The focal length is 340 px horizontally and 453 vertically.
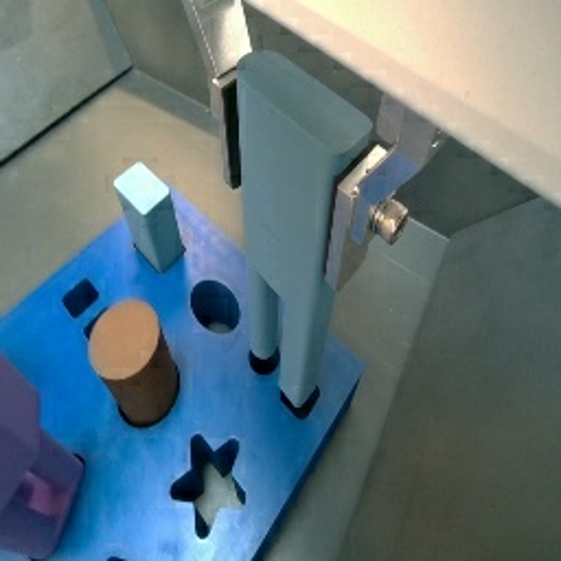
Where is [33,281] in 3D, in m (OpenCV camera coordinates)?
(-0.240, 0.001, 0.339)

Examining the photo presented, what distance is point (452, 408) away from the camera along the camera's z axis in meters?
0.235

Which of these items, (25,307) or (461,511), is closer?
(461,511)

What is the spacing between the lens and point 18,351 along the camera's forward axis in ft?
0.815

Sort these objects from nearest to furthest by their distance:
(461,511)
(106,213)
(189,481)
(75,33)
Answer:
1. (461,511)
2. (189,481)
3. (106,213)
4. (75,33)

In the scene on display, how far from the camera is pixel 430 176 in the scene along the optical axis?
35.1 cm

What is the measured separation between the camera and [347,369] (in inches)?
9.61

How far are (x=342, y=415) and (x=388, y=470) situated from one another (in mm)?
42

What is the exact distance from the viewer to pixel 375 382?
29.3cm

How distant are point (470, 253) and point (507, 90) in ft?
0.982

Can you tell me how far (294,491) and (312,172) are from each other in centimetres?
17.0

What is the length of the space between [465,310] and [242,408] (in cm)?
19.3

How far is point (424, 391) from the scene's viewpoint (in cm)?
26.3

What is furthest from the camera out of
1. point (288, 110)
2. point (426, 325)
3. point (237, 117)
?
point (426, 325)

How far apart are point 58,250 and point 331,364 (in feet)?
0.981

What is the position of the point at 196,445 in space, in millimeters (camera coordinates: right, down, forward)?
(-53, 85, 232)

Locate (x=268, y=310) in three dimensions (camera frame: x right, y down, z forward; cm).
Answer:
(-0.3, 1.3, 19.6)

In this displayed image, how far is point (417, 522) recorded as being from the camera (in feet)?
0.675

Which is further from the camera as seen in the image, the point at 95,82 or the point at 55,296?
the point at 95,82

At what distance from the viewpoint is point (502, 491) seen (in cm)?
18.3

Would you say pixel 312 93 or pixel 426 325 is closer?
pixel 312 93

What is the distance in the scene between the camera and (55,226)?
0.373 m

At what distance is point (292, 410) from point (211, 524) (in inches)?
3.45
